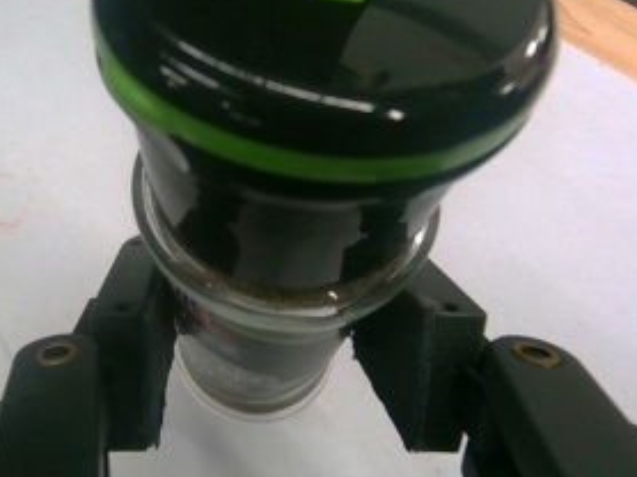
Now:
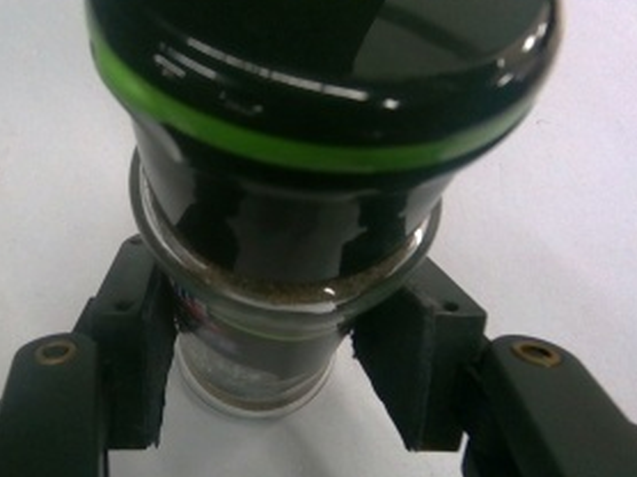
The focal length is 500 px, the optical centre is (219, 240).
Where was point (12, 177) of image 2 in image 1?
[38, 219]
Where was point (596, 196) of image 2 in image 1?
[522, 227]
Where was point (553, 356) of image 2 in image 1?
on the gripper
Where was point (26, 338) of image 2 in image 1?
hidden
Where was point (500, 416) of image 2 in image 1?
on the gripper
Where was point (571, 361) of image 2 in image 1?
on the gripper
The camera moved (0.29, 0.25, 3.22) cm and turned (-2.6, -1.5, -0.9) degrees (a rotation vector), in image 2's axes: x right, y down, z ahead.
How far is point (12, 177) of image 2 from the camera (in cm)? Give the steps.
Match in image 1: (38, 219)
Lens distortion: small
With the camera's turn undone = (38, 219) rotated by (2.6, 1.5, 0.9) degrees = (53, 194)
Parallax in x = 53 - 12 = 41 px
Pixels from centre = 53 - 219 = -166 px
Depth = (focal length * move right - pixels from centre * move ahead) / parallax = (500 * 0.29 - (-166) * 3.22) / 41 = (145 - (-534.52)) / 41 = 679.52 / 41 = 16.6 cm
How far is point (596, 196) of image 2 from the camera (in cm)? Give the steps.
Match in image 1: (522, 227)
Lens distortion: small
With the camera's turn undone = (522, 227) rotated by (2.6, 1.5, 0.9) degrees = (541, 209)
Parallax in x = 541 - 596 = -55 px
Pixels from centre = 541 - 219 = 322 px
Depth = (focal length * move right - pixels from centre * move ahead) / parallax = (500 * 0.29 - 322 * 3.22) / (-55) = (145 - 1036.84) / (-55) = -891.84 / (-55) = 16.2 cm
